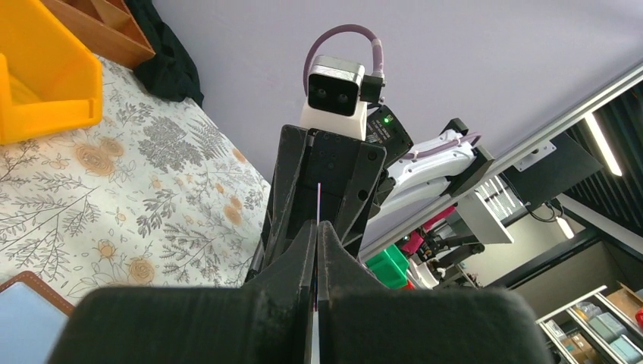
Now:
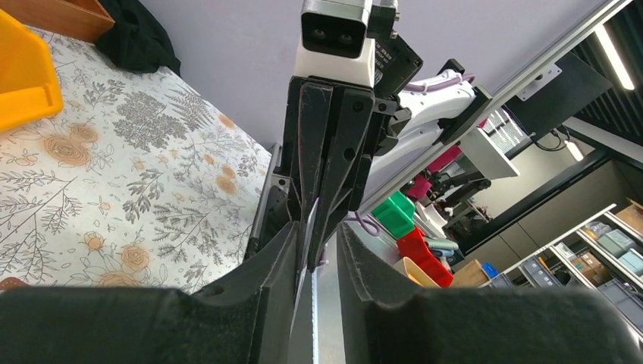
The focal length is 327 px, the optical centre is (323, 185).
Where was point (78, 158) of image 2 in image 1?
[103, 169]
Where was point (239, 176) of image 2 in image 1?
[246, 208]
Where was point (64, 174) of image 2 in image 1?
[89, 181]
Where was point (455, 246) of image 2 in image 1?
hidden
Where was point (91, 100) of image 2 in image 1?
[122, 118]
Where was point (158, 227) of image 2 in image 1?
[166, 245]
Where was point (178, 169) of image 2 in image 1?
[191, 193]
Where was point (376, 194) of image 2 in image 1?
[372, 245]
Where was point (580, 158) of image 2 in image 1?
[570, 235]
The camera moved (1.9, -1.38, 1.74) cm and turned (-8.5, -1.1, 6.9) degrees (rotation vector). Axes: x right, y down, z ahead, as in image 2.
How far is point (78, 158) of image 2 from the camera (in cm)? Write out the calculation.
In image 1: (103, 169)
Lens distortion: small
With the camera's turn undone = (103, 169) rotated by (8.5, 1.1, -6.9) degrees = (106, 147)
Disparity in x = 106 - 78 = 28 px
Pixels from centre = 106 - 323 = -217 px
Depth = (focal length * move right - pixels from centre * move ahead) / disparity = (327 * 1.9 - (-217) * 1.74) / 28 = (621.3 - (-377.58)) / 28 = 998.88 / 28 = 35.7 cm
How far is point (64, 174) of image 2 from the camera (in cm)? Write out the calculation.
In image 1: (89, 181)
Lens distortion: small
With the camera's turn undone = (89, 181) rotated by (8.5, 1.1, -6.9) degrees = (95, 160)
Disparity in x = 95 - 64 = 31 px
Pixels from centre = 95 - 323 = -228 px
Depth = (focal length * move right - pixels from centre * move ahead) / disparity = (327 * 1.9 - (-228) * 1.74) / 31 = (621.3 - (-396.72)) / 31 = 1018.02 / 31 = 32.8 cm
